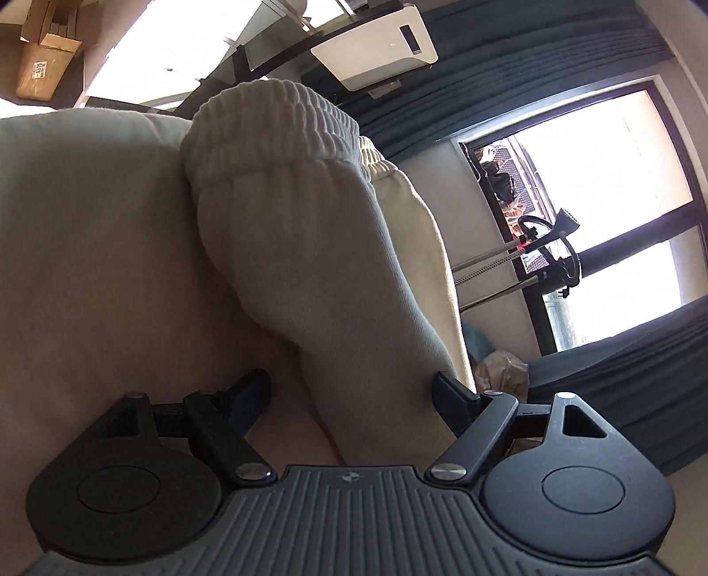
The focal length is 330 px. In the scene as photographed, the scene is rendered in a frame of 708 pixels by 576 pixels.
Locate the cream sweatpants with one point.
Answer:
(310,248)

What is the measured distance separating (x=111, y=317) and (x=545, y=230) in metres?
1.44

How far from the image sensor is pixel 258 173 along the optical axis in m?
0.12

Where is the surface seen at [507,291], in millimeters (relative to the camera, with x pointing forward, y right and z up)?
(1170, 599, 18)

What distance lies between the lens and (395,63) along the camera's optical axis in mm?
888

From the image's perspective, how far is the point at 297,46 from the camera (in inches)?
29.86

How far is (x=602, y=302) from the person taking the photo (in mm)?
1443

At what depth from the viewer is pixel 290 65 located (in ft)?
3.48

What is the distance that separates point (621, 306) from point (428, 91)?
5.029 ft

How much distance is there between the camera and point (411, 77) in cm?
134.3

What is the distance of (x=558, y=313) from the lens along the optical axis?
1.56 metres

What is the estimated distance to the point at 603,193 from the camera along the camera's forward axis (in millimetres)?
1355

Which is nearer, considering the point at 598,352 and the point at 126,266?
the point at 126,266

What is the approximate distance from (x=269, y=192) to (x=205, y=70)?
96.1cm

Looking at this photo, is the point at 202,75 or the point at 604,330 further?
the point at 604,330

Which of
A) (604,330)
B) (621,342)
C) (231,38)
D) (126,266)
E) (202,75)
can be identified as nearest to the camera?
(126,266)

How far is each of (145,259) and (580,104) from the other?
201.5 centimetres

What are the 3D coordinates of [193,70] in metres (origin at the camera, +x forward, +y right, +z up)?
(0.711, -0.450, 0.646)
